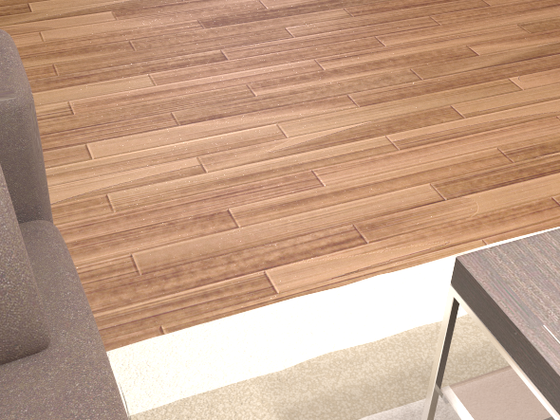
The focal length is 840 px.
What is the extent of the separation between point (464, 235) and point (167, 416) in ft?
3.03

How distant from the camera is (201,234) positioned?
2160 mm

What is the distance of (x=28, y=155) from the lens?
1.29 metres

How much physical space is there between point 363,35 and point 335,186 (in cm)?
95

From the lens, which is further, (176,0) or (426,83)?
(176,0)

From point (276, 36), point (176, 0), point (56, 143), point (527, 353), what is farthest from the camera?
point (176, 0)

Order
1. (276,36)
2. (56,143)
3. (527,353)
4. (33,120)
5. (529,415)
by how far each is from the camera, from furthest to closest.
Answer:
1. (276,36)
2. (56,143)
3. (529,415)
4. (33,120)
5. (527,353)

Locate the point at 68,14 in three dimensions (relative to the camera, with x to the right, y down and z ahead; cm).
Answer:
(-80, -74, 312)

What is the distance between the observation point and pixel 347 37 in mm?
3062

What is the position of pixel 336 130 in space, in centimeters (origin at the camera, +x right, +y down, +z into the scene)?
(17, -24, 257)

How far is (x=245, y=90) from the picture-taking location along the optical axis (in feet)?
8.97

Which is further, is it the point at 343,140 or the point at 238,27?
the point at 238,27

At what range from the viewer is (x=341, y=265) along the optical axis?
2.09 m

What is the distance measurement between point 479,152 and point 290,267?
2.55ft

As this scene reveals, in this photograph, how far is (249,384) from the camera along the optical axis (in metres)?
1.78

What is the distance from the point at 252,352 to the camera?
1850 mm

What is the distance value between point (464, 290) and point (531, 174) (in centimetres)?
125

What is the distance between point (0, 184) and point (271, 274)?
109cm

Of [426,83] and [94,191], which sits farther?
[426,83]

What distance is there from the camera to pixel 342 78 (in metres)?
2.82

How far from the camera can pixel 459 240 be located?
2.18 meters

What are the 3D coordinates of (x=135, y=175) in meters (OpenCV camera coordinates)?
(-0.40, -0.10, 2.34)

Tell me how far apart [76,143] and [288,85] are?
0.73 m
